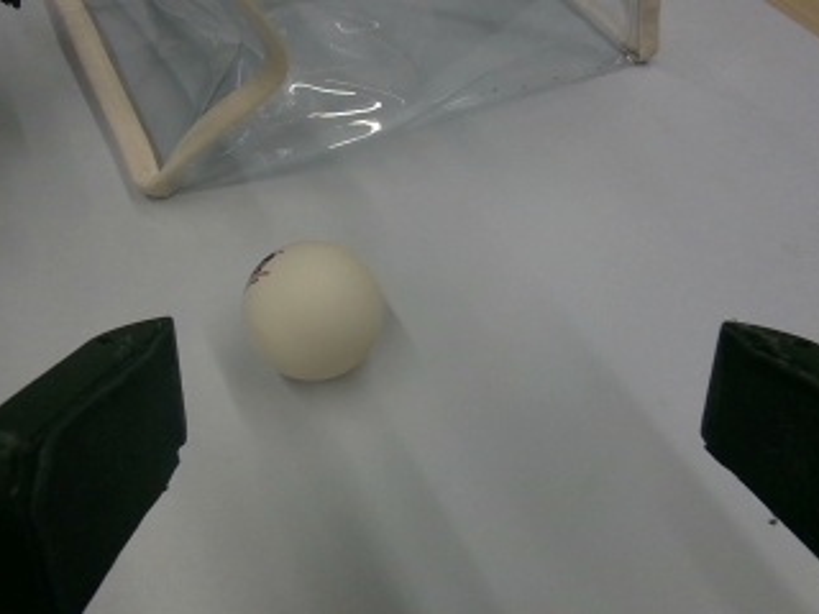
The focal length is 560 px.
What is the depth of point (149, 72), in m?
0.240
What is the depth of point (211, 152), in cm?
21.9
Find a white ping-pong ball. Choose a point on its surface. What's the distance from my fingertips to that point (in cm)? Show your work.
Where the fingertips would meet: at (439, 338), depth ≈ 11.2 cm
White ping-pong ball: at (313, 310), depth ≈ 14.3 cm
Ahead = object depth - fingertip depth = 14.3 - 11.2 = 3.1 cm
Right of the fingertips ≈ -3.0 cm
Down from the fingertips ≈ -0.5 cm
Distance = √(ahead² + right² + down²) = √(3.1² + (-3.0)² + (-0.5)²) = 4.3 cm
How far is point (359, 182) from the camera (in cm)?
21.6
